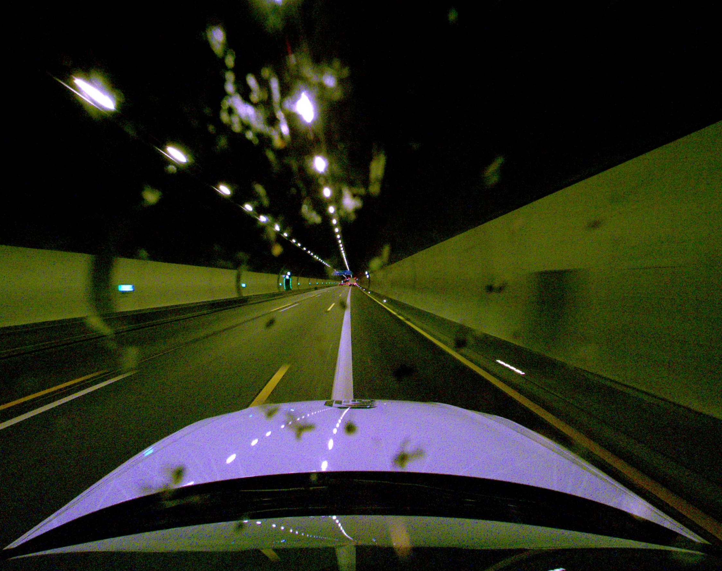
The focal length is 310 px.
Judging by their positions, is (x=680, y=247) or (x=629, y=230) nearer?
(x=680, y=247)

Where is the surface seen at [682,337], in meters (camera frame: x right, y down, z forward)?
(3.67, 0.59, 3.80)

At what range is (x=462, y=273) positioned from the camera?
11.2 meters

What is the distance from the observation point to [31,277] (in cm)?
1199

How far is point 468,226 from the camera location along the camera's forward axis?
9879 millimetres

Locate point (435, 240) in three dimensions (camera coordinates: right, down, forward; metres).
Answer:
(3.13, -1.91, 13.55)

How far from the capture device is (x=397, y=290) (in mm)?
25400

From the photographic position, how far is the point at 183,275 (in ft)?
76.9

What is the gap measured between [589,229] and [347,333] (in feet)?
20.7

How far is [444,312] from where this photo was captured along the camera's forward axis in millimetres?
12395

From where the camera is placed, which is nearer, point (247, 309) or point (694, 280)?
point (694, 280)

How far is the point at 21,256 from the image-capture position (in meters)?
11.5

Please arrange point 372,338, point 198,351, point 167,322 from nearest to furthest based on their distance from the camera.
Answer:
point 198,351
point 372,338
point 167,322

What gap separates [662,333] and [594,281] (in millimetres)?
1318

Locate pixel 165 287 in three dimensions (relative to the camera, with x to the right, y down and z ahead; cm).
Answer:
(-1373, 14, 2126)

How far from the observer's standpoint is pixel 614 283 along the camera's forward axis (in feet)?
15.8

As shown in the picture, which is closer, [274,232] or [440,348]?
[440,348]

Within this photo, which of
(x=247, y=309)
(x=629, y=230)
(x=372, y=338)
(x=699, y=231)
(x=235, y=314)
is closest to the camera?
(x=699, y=231)

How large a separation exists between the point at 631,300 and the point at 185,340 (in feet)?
30.6

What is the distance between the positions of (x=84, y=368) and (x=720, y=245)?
9.16m

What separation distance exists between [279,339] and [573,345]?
21.0ft

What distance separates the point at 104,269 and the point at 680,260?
20.9 metres

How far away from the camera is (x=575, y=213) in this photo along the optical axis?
546 cm
